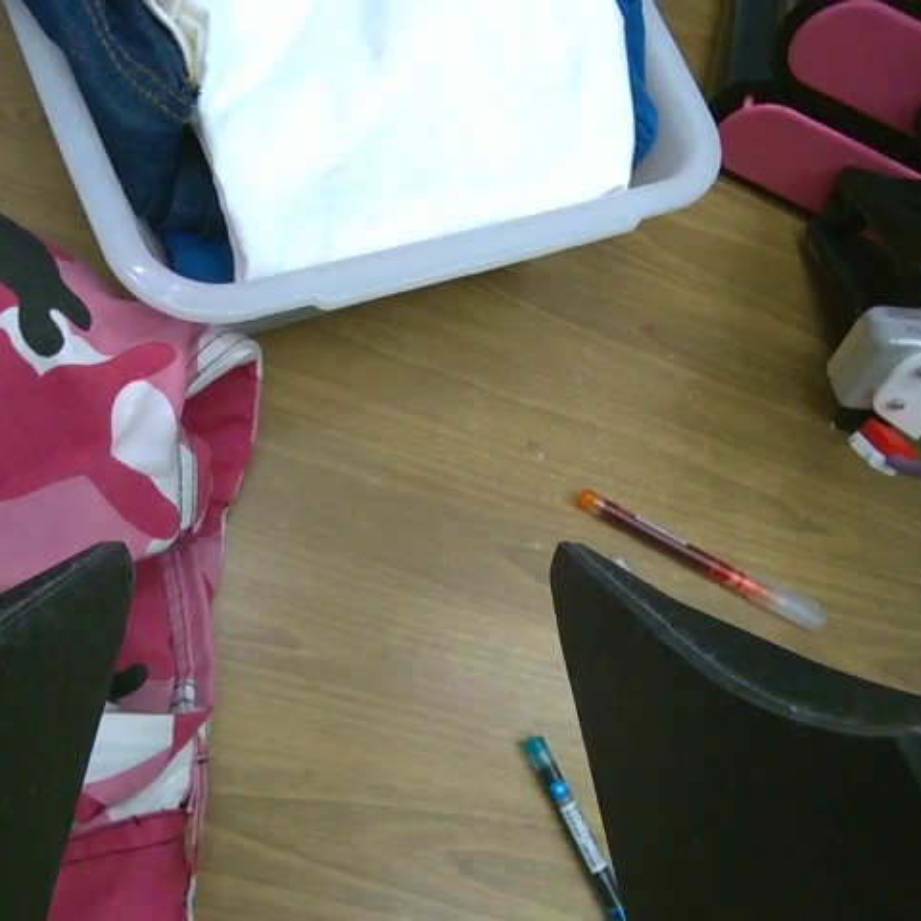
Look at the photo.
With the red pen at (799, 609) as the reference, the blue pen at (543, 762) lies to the left in the picture.
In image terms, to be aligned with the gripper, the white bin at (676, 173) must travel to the left.
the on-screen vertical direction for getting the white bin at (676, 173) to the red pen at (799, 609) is down
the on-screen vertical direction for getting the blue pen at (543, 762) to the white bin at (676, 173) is up
